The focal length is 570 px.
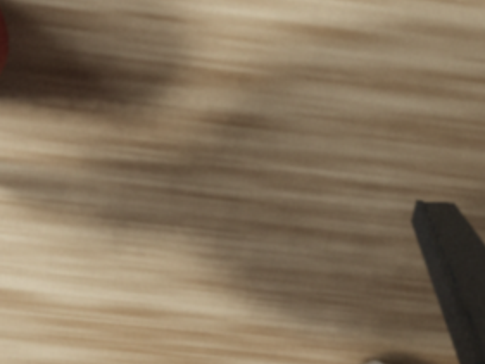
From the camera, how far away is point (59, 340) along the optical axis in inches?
5.09

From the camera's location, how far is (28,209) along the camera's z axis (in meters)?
0.108

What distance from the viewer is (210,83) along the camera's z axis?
9.3 centimetres

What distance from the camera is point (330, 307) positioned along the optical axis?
0.123m

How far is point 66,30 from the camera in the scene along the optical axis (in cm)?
8.8
